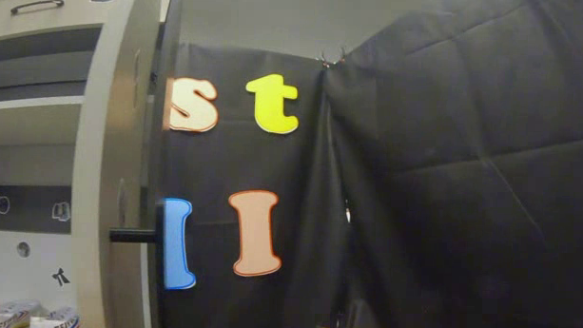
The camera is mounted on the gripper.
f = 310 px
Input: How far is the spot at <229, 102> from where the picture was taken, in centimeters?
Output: approximately 105.9 cm
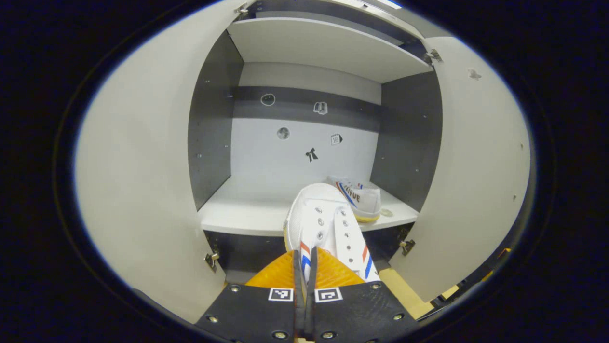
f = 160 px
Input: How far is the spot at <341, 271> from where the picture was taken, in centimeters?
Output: approximately 8.2 cm
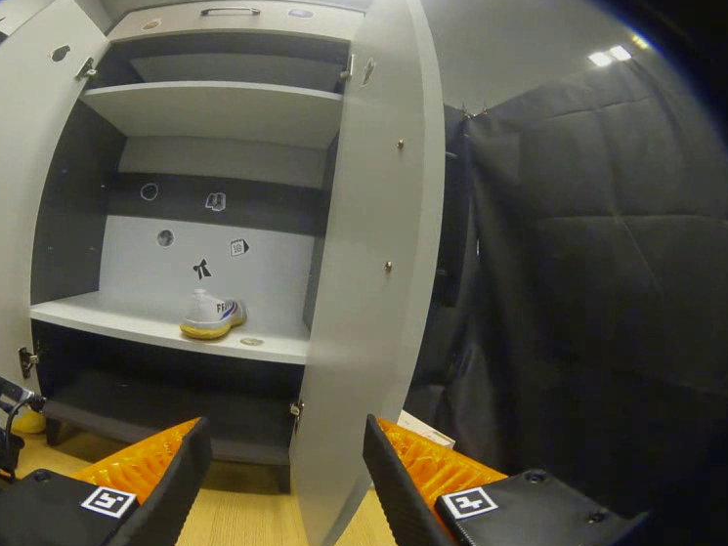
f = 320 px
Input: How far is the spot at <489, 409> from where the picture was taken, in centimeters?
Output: approximately 91.6 cm
